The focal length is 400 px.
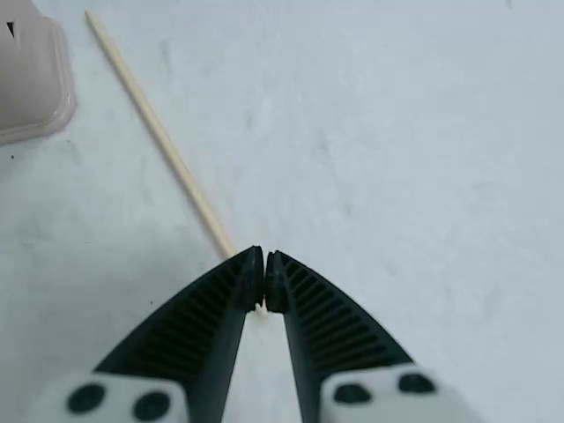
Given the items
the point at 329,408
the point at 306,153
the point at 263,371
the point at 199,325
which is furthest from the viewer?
the point at 306,153

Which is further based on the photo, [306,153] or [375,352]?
[306,153]

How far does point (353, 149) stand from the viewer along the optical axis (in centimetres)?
20.5

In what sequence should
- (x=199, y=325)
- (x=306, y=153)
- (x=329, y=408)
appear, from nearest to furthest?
(x=329, y=408), (x=199, y=325), (x=306, y=153)

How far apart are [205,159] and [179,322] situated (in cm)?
11.9

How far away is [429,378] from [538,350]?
140 mm

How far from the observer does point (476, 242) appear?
193 mm

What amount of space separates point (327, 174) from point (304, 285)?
9.7 centimetres

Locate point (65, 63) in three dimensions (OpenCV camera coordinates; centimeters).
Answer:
(-11.1, -7.4, 21.1)

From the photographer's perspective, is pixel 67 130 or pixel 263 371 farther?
pixel 67 130

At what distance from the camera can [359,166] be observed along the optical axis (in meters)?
0.20

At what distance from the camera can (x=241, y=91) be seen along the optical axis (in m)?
0.21

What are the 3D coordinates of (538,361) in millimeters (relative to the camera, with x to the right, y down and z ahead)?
(118, 70, 179)

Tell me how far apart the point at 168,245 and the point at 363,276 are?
3.69 inches

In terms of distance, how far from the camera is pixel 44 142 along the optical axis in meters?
0.20

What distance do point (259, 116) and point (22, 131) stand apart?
0.385 feet

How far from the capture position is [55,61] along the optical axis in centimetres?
20.3

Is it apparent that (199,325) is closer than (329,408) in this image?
No

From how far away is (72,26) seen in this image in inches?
8.70

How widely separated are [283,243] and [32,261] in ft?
0.39

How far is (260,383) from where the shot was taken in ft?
0.58

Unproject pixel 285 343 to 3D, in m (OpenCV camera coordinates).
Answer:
(0.004, 0.062, 0.181)

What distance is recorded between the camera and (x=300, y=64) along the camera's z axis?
0.710 ft
